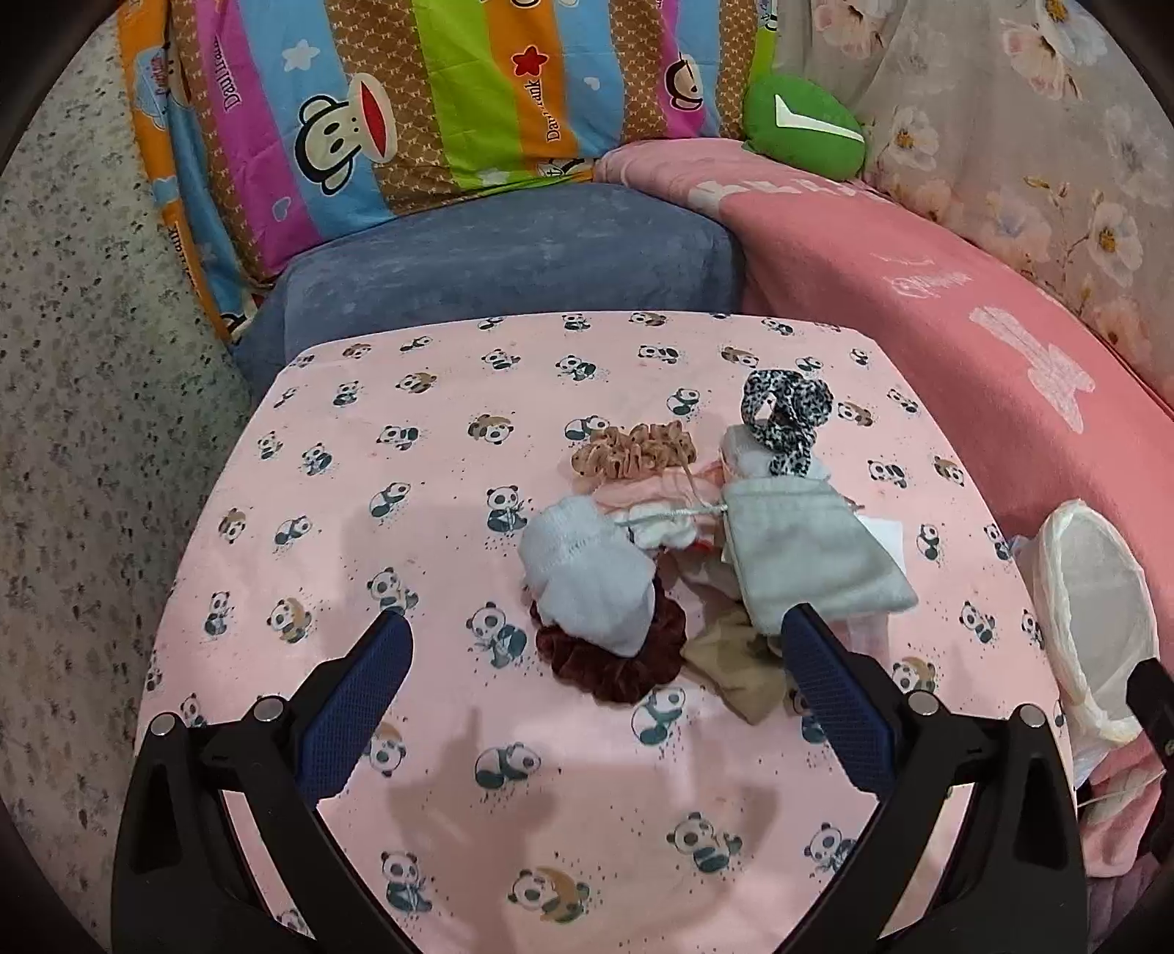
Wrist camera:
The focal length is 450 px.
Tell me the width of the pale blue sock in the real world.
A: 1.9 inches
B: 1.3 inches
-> A
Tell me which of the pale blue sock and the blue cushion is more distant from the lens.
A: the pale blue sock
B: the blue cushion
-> B
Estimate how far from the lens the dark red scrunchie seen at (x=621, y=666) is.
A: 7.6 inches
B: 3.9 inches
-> A
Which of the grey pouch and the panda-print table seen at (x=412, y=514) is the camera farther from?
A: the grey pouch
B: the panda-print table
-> B
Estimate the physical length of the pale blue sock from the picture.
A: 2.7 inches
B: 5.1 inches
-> A
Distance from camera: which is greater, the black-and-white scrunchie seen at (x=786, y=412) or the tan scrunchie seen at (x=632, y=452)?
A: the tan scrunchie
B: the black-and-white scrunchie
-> A
